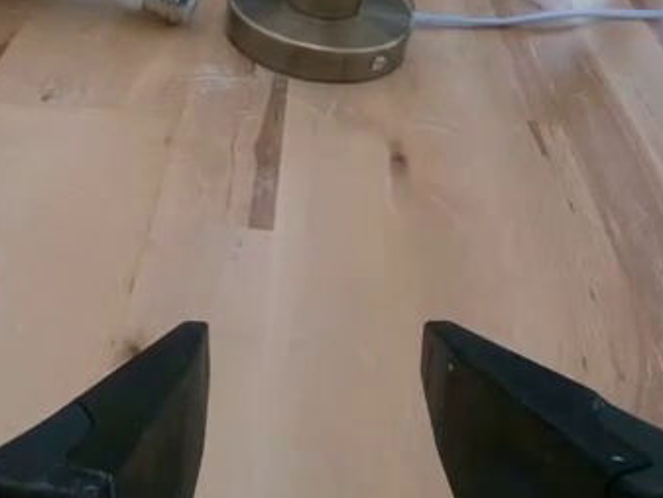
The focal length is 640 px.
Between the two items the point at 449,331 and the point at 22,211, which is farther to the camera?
the point at 22,211

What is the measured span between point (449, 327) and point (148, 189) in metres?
0.16

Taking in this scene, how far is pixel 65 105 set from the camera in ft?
0.85

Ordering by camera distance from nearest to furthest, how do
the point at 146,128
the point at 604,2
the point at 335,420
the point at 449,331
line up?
the point at 449,331 < the point at 335,420 < the point at 146,128 < the point at 604,2

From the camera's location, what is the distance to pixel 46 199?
0.721 ft

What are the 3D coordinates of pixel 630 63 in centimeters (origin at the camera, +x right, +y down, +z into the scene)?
(16.7, -10.5, 37.7)

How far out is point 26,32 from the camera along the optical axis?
0.29m

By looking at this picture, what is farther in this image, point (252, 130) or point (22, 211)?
point (252, 130)

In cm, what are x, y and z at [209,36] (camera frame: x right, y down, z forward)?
(-6.2, -10.8, 31.8)

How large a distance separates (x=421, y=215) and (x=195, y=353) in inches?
6.84

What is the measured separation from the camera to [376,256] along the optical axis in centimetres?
23.3

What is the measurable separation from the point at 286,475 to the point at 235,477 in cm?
1.4

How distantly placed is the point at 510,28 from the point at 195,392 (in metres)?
0.35

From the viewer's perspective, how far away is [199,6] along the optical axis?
0.34 meters

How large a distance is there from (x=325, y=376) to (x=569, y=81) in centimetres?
23.8

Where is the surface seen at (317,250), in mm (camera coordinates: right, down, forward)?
(-6, 1, 229)

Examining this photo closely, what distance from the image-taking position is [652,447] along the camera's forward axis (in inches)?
2.69

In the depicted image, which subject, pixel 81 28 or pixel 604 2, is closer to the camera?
pixel 81 28

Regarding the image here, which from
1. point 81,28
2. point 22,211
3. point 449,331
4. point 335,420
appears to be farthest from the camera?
point 81,28

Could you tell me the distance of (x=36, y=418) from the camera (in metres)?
0.16

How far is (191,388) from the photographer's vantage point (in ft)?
0.29

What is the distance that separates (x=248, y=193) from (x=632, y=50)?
0.27 metres

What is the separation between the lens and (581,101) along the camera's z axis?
337mm
